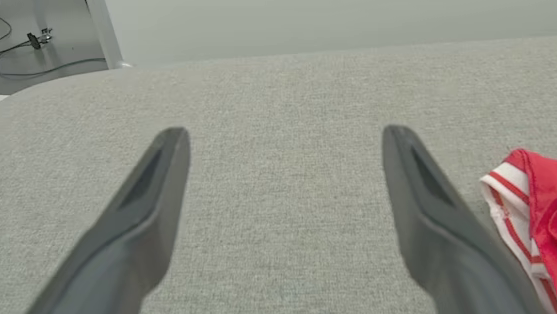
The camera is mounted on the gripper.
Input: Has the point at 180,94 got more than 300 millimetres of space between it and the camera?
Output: Yes.
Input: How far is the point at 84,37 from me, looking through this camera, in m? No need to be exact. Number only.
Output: 1.58
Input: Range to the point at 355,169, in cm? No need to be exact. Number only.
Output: 31
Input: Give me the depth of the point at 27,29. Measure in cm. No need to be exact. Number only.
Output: 169
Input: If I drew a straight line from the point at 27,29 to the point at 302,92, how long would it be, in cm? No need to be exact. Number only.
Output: 164
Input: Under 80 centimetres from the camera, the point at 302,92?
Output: Yes.
